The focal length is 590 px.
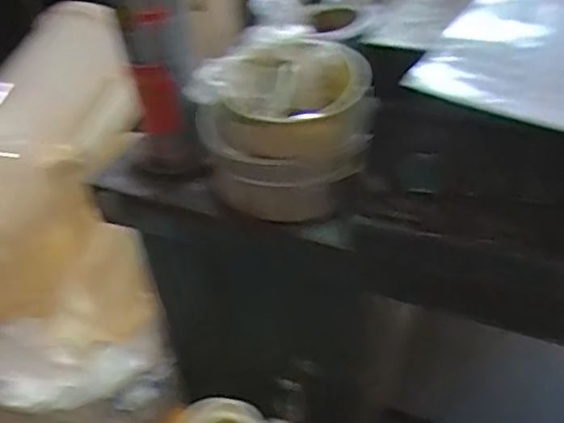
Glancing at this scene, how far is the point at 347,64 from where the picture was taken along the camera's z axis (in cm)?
48.0

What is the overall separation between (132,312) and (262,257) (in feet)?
0.925

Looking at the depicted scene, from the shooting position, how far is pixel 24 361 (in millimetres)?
720

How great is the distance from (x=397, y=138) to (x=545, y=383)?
29.20 inches

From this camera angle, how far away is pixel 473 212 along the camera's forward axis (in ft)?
1.374

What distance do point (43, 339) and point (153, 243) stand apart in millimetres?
239

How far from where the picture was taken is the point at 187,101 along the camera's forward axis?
0.549m

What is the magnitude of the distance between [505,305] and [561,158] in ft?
0.405

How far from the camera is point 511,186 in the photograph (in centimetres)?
40.3

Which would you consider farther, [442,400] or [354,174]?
[442,400]

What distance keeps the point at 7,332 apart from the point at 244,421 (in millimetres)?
323

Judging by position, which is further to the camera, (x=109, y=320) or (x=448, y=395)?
(x=448, y=395)

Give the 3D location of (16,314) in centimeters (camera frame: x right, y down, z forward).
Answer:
(-32.6, 12.7, 73.1)

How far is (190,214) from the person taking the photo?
1.831ft

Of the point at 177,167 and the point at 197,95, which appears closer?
the point at 197,95

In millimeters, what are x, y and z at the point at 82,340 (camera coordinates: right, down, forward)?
(-252, 163, 754)

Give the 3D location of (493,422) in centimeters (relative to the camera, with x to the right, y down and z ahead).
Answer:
(37.1, 37.1, 104.6)

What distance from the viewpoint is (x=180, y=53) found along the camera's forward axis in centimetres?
52.2

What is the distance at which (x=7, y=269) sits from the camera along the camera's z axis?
64.5cm

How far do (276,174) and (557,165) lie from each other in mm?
207

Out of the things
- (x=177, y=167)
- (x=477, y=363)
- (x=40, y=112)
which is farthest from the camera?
(x=477, y=363)

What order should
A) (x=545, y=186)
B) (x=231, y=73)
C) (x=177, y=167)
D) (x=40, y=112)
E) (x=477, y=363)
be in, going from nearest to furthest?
1. (x=545, y=186)
2. (x=231, y=73)
3. (x=177, y=167)
4. (x=40, y=112)
5. (x=477, y=363)

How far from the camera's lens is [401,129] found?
0.441 metres
